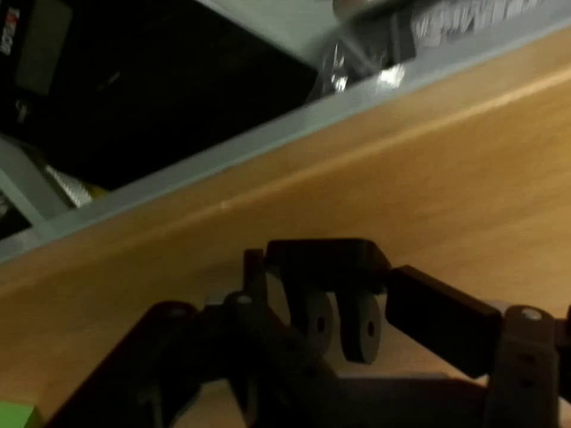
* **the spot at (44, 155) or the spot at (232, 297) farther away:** The spot at (44, 155).
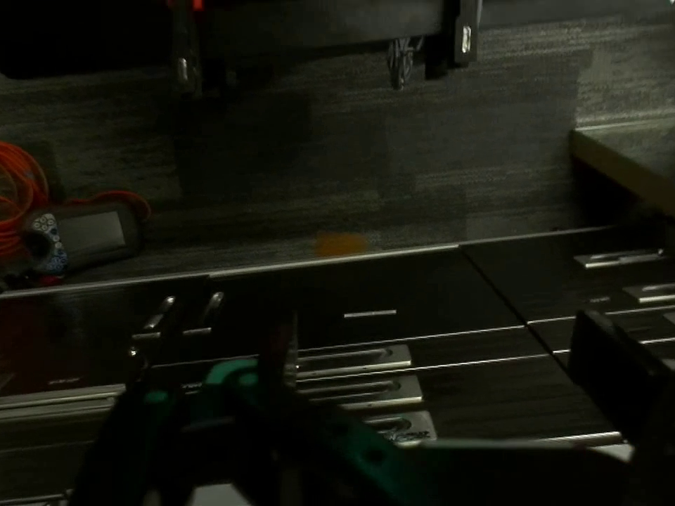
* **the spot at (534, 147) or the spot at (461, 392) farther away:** The spot at (534, 147).
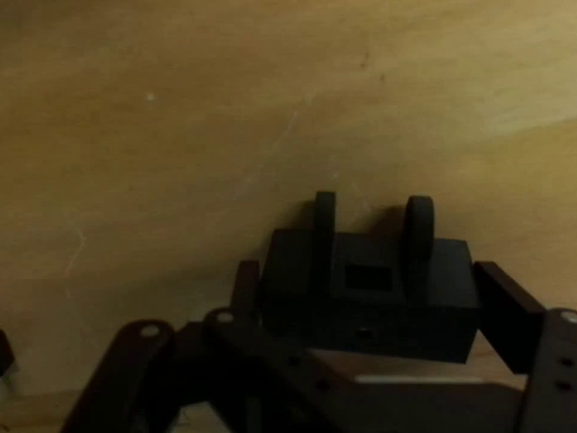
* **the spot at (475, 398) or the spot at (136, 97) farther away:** The spot at (136, 97).
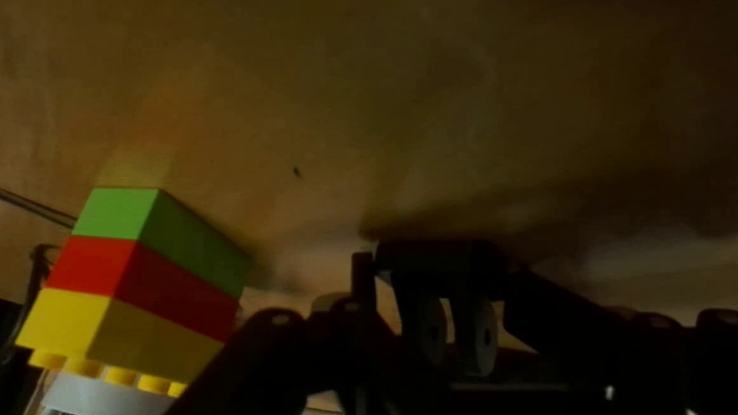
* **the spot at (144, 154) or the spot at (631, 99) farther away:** The spot at (144, 154).
